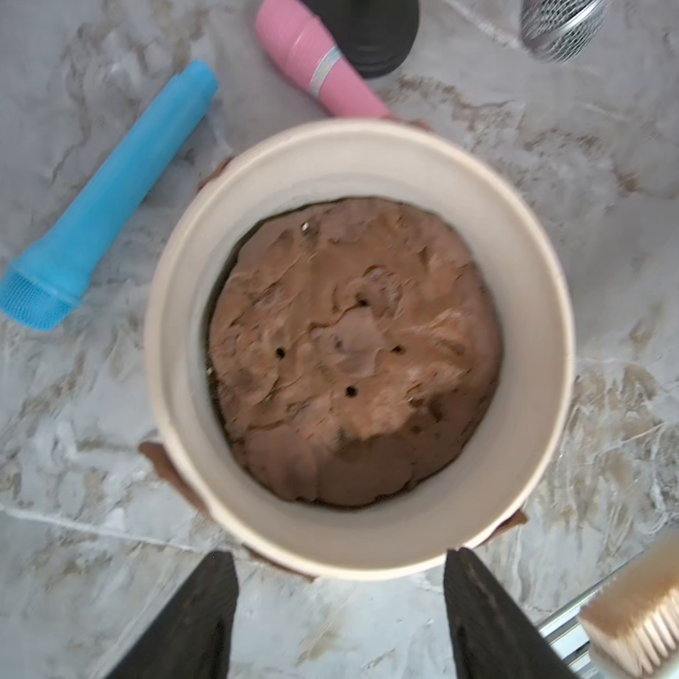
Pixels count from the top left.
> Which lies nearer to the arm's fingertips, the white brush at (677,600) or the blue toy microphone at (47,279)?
white brush
